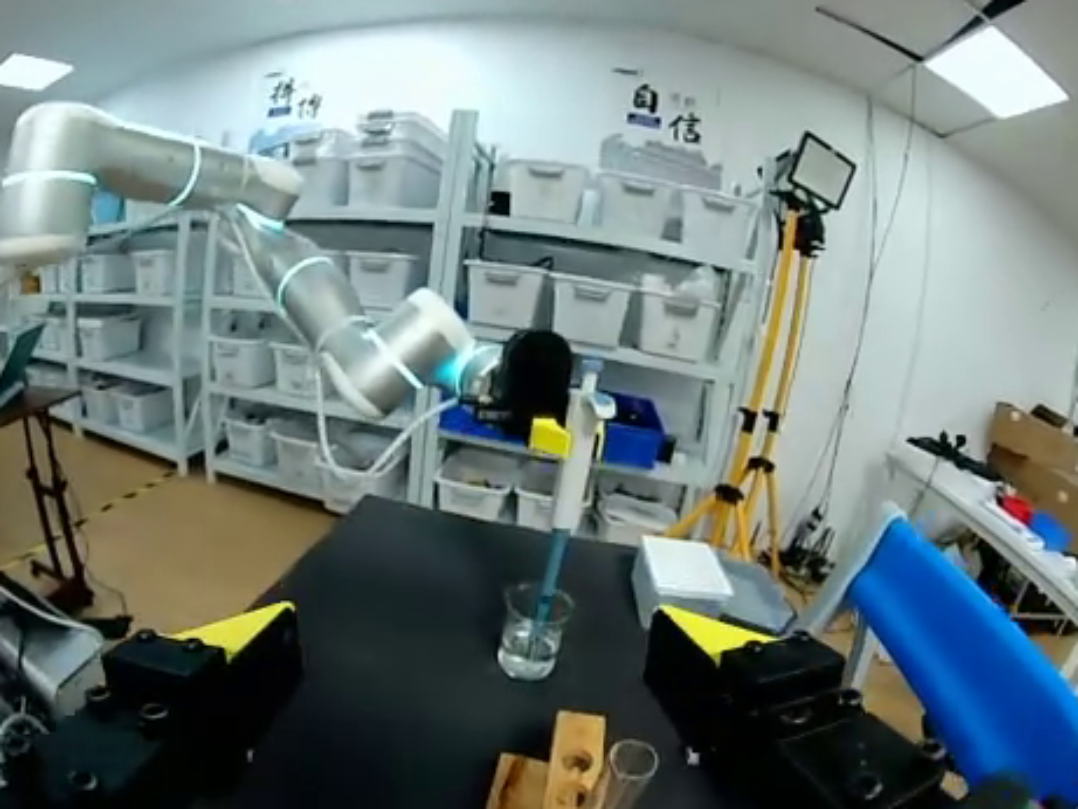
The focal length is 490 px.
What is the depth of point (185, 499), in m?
2.12
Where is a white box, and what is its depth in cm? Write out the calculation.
Position in the image: (590, 314)
Edge pixels: (555, 306), (625, 315)
Size in pixels = sqrt((625 - 555)**2 + (315 - 306)**2) = 71 px
True size ~ 24.7 cm
Distance from the camera = focal length * true size / size in pixels = 490 * 24.7 / 71 = 170.5 cm
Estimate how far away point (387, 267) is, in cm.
186.1
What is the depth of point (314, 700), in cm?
38.6
